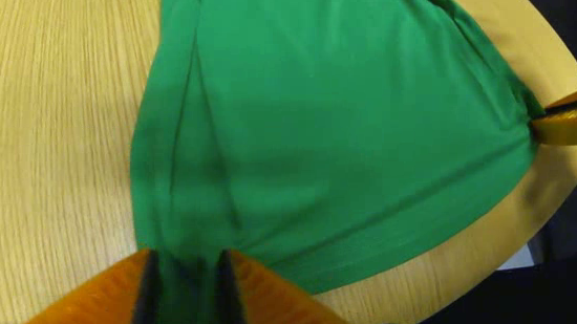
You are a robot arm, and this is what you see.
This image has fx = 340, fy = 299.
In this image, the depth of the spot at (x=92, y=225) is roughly 121 mm.
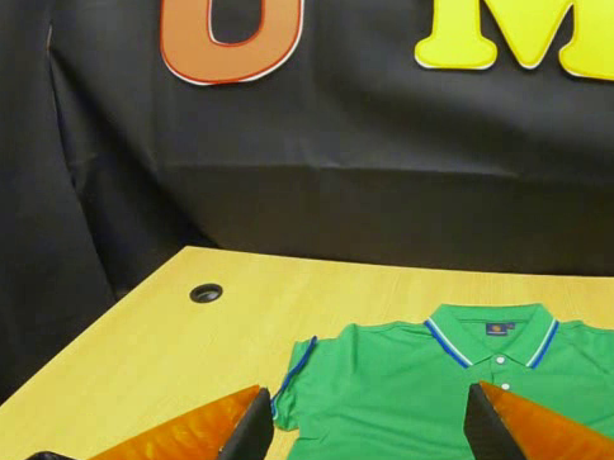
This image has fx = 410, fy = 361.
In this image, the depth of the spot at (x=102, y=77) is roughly 620 mm.
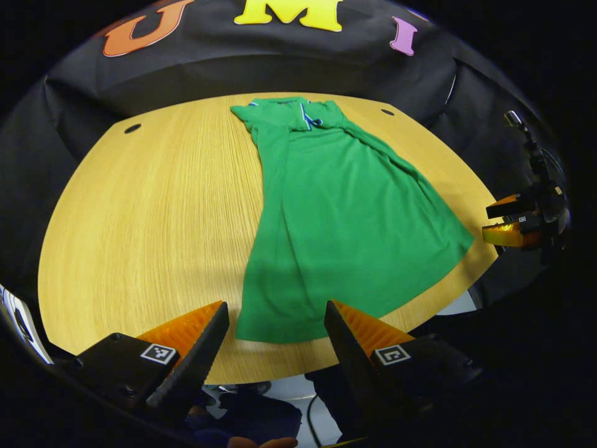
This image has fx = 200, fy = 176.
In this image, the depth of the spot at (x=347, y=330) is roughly 100 mm.
